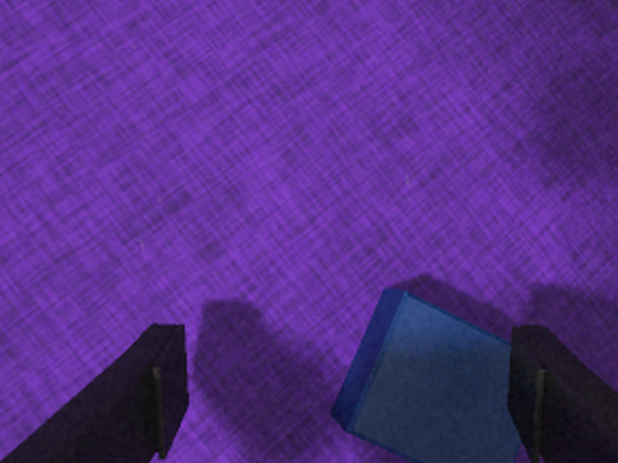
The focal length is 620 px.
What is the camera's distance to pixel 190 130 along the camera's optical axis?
0.610 ft

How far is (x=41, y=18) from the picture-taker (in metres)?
0.18

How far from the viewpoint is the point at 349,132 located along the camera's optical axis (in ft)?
0.64

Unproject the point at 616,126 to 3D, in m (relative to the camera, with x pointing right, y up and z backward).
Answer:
(0.107, 0.037, -0.211)

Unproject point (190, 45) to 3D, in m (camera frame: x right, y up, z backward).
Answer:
(-0.036, 0.057, -0.187)

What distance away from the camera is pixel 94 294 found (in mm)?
179

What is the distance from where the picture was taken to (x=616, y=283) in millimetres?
207

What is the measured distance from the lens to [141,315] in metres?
0.18

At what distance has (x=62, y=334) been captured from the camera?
6.99 inches

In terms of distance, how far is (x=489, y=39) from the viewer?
0.20 meters
